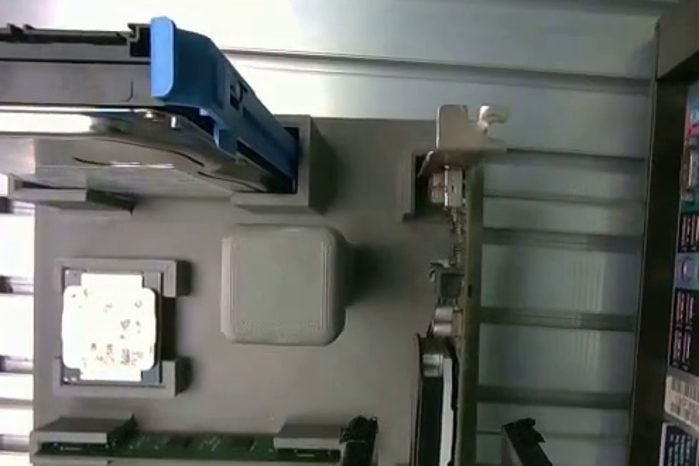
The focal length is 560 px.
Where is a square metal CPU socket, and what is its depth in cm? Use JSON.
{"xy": [117, 302], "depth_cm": 25.6}
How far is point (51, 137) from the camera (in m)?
0.129
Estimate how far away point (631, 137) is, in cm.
27.5
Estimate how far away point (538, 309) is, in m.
0.278
